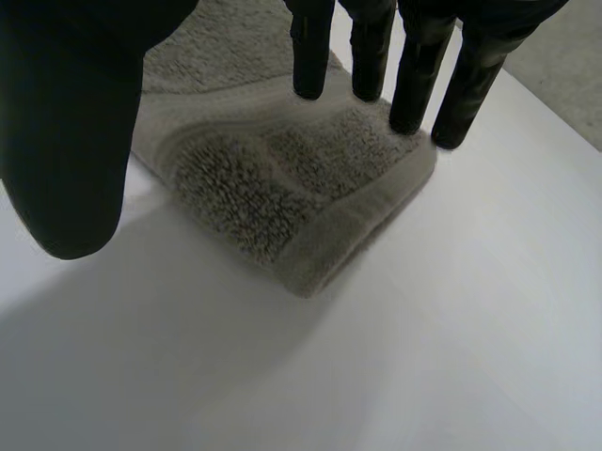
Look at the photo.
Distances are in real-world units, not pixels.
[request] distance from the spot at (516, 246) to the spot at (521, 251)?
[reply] ~0.6 centimetres
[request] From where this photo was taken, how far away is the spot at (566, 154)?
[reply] ~48.8 centimetres
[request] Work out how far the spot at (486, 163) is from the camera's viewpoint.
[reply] ~37.1 centimetres
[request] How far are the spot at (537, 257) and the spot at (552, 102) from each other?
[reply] ~36.9 centimetres
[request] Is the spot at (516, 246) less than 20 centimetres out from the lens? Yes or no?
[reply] no
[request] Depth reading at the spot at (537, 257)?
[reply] ~32.3 centimetres
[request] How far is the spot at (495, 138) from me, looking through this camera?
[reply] ~41.5 centimetres
